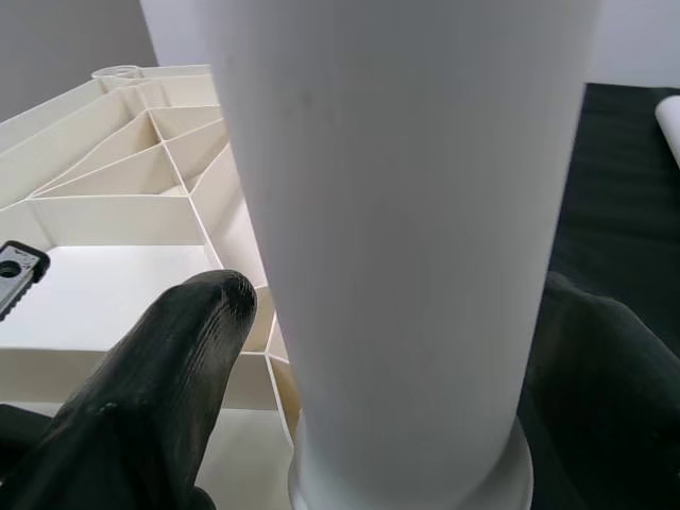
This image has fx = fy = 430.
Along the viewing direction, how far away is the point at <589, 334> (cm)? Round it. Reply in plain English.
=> That's 7 cm.
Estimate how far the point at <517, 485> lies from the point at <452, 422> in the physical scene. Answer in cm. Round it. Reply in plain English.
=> approx 3 cm
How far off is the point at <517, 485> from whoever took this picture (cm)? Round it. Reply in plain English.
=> About 7 cm from the camera.
